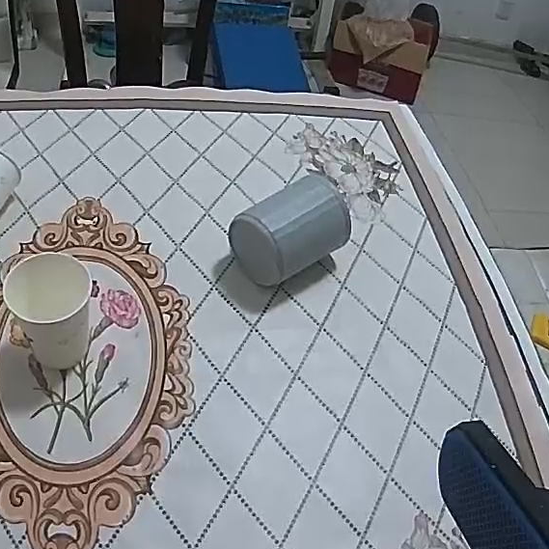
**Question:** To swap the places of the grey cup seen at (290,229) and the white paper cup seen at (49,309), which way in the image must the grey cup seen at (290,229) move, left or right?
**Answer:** left

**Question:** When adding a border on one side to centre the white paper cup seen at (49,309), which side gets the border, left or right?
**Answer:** left

